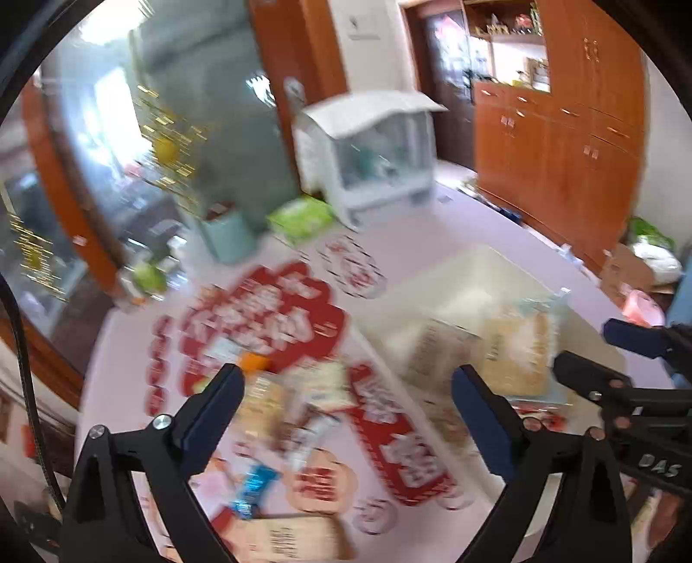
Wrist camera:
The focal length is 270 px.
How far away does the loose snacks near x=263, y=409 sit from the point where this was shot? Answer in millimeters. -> Around 298 millimeters.
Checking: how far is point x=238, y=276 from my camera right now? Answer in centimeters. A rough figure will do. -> Close to 56 centimeters.
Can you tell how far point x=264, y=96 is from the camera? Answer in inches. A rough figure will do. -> About 19 inches.
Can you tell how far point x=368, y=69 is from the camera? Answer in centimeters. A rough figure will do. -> It's roughly 48 centimeters from the lens.
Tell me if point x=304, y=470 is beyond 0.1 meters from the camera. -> Yes.
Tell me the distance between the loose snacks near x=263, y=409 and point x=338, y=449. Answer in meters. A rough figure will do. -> roughly 0.10 meters
